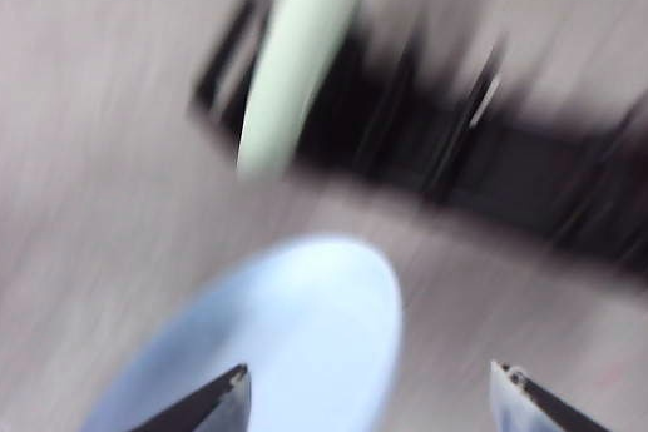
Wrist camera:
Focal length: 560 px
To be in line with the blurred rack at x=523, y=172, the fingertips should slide 117 mm to the right.
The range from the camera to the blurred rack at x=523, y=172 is 465 mm.
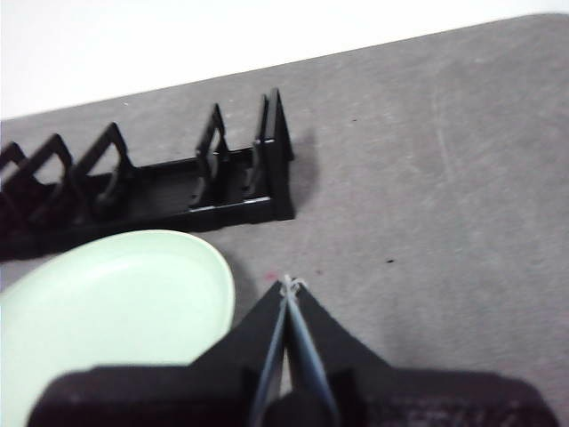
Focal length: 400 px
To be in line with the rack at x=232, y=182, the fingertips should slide 60 mm to the left.
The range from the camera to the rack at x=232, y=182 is 408 mm.
